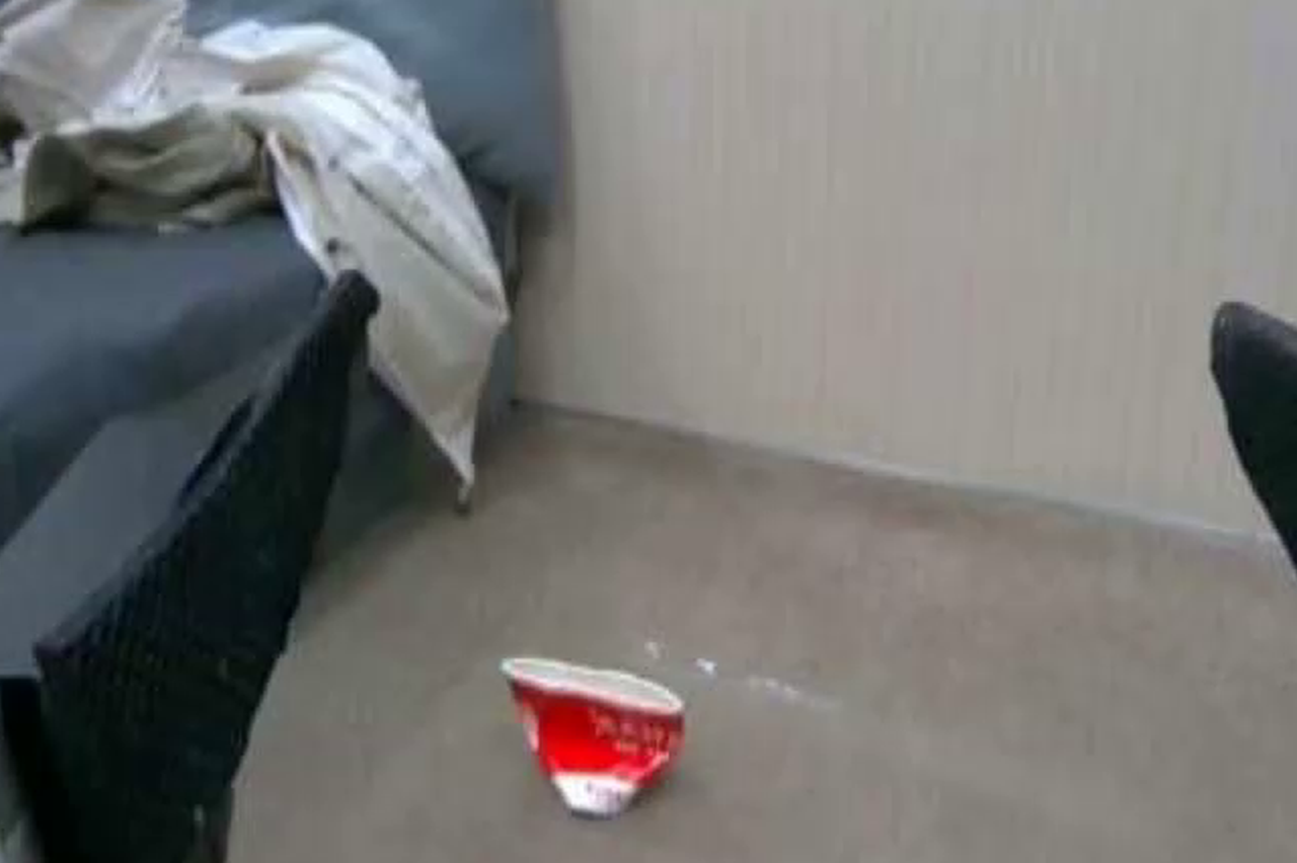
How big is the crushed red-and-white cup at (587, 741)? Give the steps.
Real span: about 13.1 cm
Edges: (523, 731), (678, 755)
Span in pixels = sqrt((678 - 523)^2 + (755 - 731)^2) = 157 px
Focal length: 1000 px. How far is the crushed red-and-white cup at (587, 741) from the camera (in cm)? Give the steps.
Distance = focal length * real span / span in pixels = 1000 * 13.1 / 157 = 83.4 cm
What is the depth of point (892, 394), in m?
1.292
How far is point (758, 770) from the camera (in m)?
0.846
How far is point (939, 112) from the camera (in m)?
1.201
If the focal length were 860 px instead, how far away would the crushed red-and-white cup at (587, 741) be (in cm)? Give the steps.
Distance = focal length * real span / span in pixels = 860 * 13.1 / 157 = 71.8 cm
